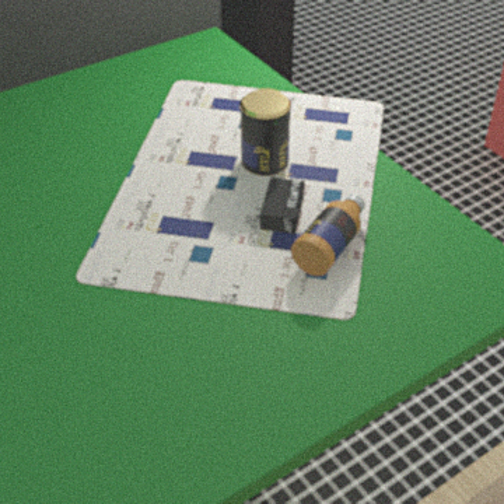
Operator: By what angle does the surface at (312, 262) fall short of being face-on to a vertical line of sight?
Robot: 90°
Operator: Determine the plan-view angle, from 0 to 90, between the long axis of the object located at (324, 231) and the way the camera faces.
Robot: 32°
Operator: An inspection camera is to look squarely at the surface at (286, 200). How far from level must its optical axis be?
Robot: 90°
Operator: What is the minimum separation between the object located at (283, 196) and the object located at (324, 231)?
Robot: 2.5 centimeters
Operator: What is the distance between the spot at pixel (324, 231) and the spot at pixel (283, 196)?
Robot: 11.8 centimeters
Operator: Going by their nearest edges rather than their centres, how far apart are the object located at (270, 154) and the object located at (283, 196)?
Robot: 3.2 centimeters
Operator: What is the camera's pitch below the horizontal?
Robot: 43°
